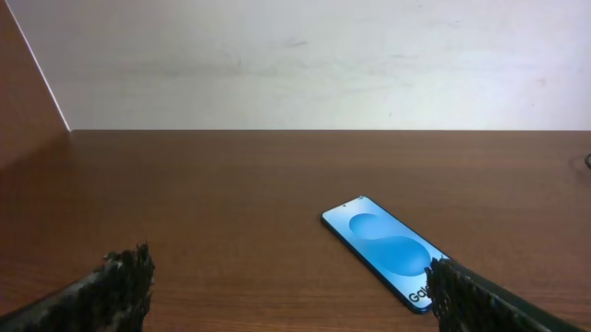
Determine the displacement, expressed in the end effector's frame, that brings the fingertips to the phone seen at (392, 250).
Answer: 0.106 m to the right; 0.154 m down; 0.182 m forward
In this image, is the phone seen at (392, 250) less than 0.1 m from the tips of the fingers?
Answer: nope
